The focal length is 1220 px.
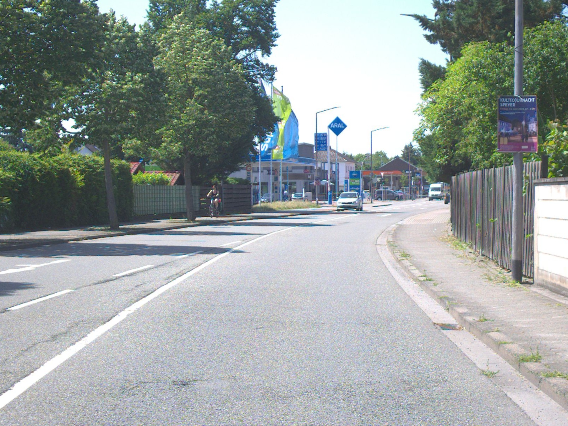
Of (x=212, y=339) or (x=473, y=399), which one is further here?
(x=212, y=339)

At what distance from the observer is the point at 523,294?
16.7m

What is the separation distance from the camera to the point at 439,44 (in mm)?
36888

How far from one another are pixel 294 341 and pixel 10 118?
58.9 ft

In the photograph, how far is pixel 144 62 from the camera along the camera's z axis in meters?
43.2

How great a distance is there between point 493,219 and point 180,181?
38.0 meters

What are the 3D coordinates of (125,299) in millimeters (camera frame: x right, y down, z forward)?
(-2190, 1178, 16811)

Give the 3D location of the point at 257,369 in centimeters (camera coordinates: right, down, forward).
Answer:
(-23, 133, 1037)

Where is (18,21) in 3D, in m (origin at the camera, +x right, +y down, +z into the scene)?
(-6.39, -4.59, 29.41)

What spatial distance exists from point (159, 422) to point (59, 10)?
22.4 meters

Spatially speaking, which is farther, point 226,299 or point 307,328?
point 226,299

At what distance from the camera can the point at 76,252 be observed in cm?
2872

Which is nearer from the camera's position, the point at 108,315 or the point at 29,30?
the point at 108,315

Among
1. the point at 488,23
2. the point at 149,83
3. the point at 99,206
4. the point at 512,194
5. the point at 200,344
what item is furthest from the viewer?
the point at 99,206

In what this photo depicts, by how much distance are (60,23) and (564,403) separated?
2357 centimetres

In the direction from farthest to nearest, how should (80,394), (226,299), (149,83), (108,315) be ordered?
(149,83) > (226,299) > (108,315) > (80,394)

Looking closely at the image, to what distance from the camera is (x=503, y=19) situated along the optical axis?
35641 mm

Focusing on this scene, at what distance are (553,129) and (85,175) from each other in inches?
1041

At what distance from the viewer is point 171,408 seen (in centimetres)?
855

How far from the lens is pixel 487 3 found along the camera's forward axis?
35085 mm

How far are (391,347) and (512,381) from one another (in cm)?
209

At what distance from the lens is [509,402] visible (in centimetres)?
885

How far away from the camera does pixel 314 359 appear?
1107 centimetres
